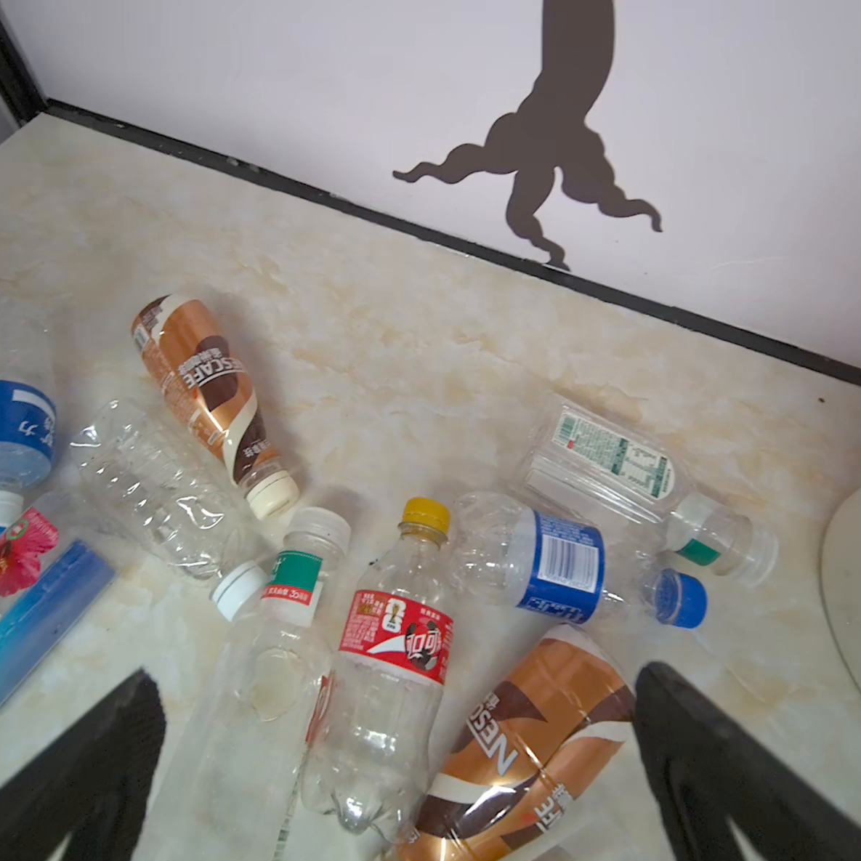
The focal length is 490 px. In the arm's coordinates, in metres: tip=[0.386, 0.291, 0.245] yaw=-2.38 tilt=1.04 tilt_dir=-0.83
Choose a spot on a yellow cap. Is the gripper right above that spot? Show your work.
Yellow cap: at (423, 510)
Where the gripper would land: (377, 729)
Error right in the picture: about 0.027 m
Error up in the picture: about 0.110 m
Picture right, in the arm's axes = (cos(yaw), sin(yaw)) = (cos(-2.38), sin(-2.38)) = (-0.724, -0.690)
Picture up, in the arm's axes = (-sin(yaw), cos(yaw)) = (0.690, -0.724)
Move = error right * picture right + error up * picture up = 0.027 * (-0.724, -0.690) + 0.110 * (0.690, -0.724) = (0.056, -0.098) m
Goal = tip + move = (0.386, 0.291) + (0.056, -0.098) = (0.442, 0.193) m
Length of the move = sqrt(0.056^2 + (-0.098)^2) = 0.113 m
Lined up (within 0.02 m)? 0.113 >= 0.02, so no
